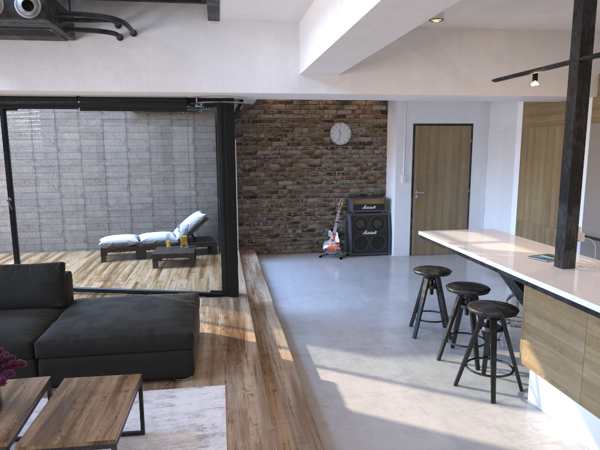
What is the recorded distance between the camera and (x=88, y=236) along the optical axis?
18.6 feet

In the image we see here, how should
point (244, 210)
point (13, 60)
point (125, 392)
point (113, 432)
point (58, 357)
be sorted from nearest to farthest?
point (113, 432)
point (125, 392)
point (58, 357)
point (13, 60)
point (244, 210)

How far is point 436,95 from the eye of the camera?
505 cm

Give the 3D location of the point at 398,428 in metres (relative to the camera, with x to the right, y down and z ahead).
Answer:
(0.62, 1.24, 3.29)

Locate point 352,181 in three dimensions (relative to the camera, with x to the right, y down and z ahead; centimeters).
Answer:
(87, -86, 866)

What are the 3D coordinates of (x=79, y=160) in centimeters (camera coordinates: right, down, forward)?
(-235, -78, 554)

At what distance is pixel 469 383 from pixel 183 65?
3.55m

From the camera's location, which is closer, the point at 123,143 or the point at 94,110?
the point at 94,110

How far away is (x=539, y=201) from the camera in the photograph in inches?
245

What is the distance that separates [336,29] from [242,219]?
5.46 m

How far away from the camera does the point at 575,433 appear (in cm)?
317

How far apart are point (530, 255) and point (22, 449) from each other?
3.58 m

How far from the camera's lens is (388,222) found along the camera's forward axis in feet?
28.0

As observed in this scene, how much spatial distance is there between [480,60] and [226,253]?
3.16 metres

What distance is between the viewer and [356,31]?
3.00m

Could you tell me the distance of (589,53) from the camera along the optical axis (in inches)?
135

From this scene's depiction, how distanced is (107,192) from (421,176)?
16.1 feet

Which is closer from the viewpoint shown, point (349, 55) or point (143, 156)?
point (349, 55)

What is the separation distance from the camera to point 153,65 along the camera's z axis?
179 inches

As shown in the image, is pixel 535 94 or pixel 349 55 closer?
pixel 349 55

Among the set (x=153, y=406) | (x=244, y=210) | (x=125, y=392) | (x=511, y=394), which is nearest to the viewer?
(x=125, y=392)

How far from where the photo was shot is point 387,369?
4.17 meters

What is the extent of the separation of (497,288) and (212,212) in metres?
3.69
